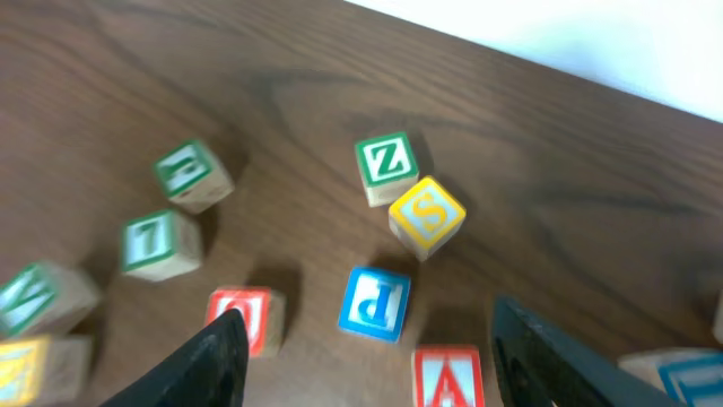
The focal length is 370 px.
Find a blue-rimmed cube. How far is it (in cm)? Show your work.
Location: (377, 288)
Edges: (367, 336), (383, 270)
Apparent size = sqrt((383 - 367)^2 + (336 - 270)^2) = 68 px
Physical size ≈ 3.2 cm
Distance = focal length * physical size / apparent size = 370 * 3.2 / 68 = 17.4 cm
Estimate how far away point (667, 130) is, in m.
0.227
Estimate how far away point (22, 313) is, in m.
0.194
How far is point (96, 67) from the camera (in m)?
0.297
